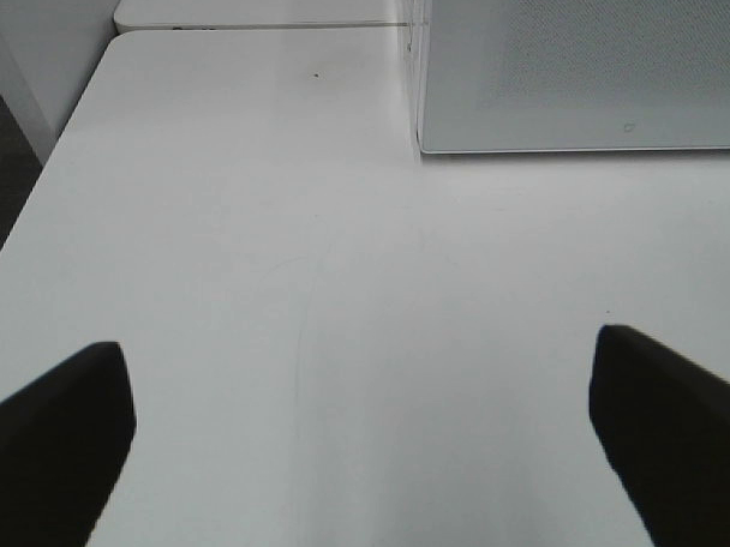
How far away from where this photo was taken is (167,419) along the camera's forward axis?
389mm

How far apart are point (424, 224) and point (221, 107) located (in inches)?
10.20

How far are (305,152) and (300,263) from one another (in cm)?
13.5

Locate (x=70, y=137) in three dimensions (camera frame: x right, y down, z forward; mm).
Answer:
(-287, -133, 574)

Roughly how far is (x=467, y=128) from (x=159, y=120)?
0.307 metres

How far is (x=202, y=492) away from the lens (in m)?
0.360

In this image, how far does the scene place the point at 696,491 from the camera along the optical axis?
92 millimetres

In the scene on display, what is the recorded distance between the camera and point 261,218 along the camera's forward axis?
1.643 ft

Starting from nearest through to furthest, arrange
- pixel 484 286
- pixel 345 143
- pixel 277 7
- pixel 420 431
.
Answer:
pixel 420 431 → pixel 484 286 → pixel 345 143 → pixel 277 7

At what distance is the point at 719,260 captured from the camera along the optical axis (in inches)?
18.20

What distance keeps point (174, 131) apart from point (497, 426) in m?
0.408

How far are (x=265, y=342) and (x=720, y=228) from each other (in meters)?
0.372

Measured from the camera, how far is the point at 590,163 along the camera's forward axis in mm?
534

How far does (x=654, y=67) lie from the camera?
46.3 centimetres

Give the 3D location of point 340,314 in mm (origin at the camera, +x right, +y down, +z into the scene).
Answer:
(-18, 30, 437)

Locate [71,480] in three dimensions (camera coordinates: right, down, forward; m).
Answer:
(-0.048, 0.034, 0.100)

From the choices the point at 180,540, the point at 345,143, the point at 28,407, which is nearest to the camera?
the point at 28,407

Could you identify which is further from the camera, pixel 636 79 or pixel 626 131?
pixel 626 131

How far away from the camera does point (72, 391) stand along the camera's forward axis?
100 millimetres

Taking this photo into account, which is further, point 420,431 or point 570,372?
point 570,372

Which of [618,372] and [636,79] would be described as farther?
[636,79]

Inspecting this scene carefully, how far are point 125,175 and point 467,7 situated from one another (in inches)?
13.02

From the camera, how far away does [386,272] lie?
461 mm
